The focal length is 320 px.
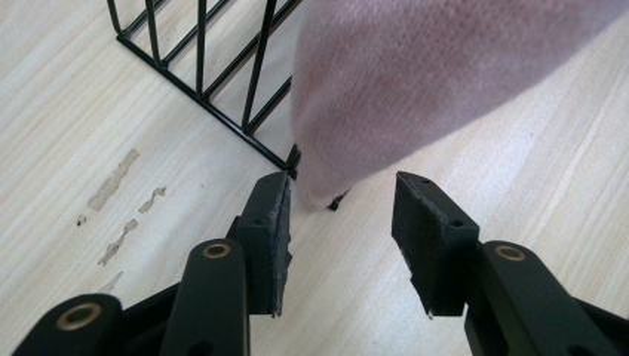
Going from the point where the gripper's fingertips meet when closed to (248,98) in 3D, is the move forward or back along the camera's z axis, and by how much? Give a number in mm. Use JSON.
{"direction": "forward", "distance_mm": 42}

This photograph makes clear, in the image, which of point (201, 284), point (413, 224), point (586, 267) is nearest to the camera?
point (201, 284)

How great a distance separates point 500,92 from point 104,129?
0.199 meters

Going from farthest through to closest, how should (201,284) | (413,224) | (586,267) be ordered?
(586,267)
(413,224)
(201,284)

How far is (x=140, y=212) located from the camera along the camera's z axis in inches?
6.94

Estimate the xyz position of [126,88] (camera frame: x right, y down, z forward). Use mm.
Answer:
(-110, -53, 188)

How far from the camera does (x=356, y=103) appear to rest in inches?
2.91

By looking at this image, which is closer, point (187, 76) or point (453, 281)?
point (453, 281)

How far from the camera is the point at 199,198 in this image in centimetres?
17.8

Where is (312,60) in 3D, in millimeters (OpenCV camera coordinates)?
(-1, -29, 80)

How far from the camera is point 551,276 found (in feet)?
0.202

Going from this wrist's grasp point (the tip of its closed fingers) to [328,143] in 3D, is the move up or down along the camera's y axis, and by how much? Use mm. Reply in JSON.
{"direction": "up", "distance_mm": 17}

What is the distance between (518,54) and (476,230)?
3.8 centimetres

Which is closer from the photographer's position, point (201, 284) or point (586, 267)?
point (201, 284)

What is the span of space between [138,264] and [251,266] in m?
0.128

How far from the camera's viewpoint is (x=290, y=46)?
195 millimetres

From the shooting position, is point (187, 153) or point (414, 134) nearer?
point (414, 134)

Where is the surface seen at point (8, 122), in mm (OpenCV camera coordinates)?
(-176, -32, 183)

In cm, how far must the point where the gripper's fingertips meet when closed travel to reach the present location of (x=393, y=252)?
7.9

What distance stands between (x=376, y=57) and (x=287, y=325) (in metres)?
0.149

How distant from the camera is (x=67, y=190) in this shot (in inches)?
6.99

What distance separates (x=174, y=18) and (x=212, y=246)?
0.590 feet

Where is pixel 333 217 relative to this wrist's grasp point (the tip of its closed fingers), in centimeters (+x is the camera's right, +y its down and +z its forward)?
(0.1, 1.4, 6.5)

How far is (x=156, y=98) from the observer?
187 millimetres

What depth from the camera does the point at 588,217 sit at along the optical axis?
18.1cm

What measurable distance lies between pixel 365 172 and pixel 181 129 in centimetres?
13.0

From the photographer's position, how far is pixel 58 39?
192 mm
